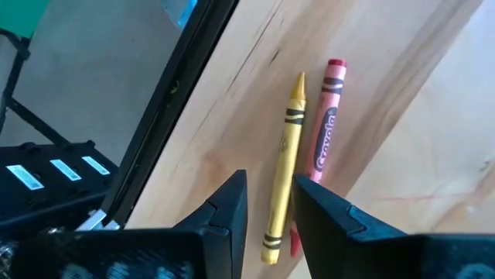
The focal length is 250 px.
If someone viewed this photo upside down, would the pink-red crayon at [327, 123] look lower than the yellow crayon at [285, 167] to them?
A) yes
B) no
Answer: A
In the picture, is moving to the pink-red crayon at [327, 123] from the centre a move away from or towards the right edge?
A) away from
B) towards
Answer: B
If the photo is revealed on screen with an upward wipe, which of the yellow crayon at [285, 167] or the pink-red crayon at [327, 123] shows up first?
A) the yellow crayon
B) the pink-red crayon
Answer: A
